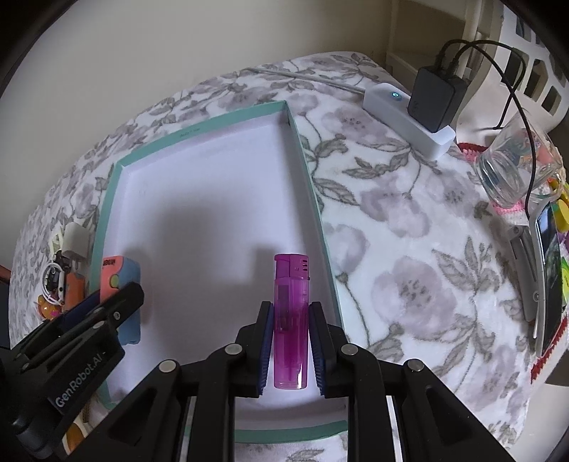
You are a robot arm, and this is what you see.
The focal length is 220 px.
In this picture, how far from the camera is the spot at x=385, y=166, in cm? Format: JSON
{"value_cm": 19}
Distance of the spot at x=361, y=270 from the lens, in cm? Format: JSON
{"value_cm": 16}
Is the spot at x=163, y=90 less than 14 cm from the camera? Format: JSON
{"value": false}
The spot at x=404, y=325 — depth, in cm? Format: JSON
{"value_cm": 14}
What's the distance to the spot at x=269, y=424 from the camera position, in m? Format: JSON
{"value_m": 0.13}
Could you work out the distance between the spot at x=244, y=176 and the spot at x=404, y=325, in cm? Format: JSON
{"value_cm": 19}
